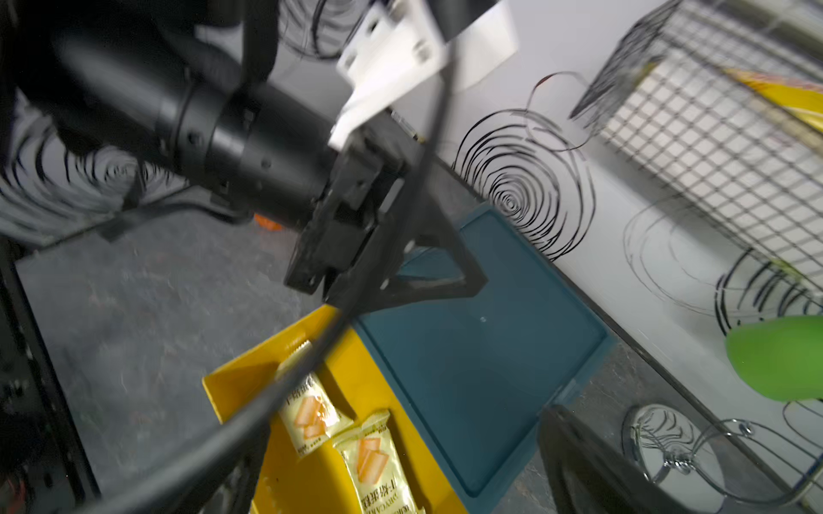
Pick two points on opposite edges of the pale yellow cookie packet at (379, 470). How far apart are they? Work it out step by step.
Physical size ~ 4.1 cm
Endpoints: (351, 480), (400, 463)
Size in the image = sqrt((400 - 351)**2 + (480 - 463)**2) = 52 px
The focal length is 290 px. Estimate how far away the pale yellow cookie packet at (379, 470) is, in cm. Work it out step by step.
Depth = focal length * physical size / size in the image = 290 * 4.1 / 52 = 22.9 cm
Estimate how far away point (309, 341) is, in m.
0.289
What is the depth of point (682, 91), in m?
0.233
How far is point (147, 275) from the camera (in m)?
0.445
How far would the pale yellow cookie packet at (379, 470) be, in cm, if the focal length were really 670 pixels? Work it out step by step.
Depth = focal length * physical size / size in the image = 670 * 4.1 / 52 = 52.8 cm
